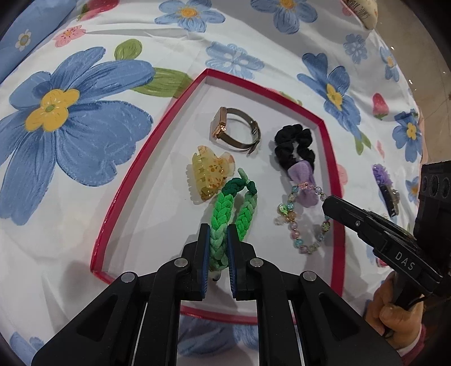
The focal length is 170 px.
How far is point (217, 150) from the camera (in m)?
0.181
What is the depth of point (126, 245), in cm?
11.6
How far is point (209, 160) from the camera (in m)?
0.145
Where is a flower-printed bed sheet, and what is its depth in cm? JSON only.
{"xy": [84, 118], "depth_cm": 13.6}
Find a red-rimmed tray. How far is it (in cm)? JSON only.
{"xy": [146, 158], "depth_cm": 13.9}
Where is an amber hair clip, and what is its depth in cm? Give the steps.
Pixel: (210, 176)
Endpoints: (202, 199), (216, 155)
Apparent size = sqrt((216 - 202)^2 + (199 - 155)^2) = 46 px
True size: about 4.0 cm
Depth = focal length * true size / apparent size = 170 * 4.0 / 46 = 14.8 cm
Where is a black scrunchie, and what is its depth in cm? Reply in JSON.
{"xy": [293, 145], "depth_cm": 20.1}
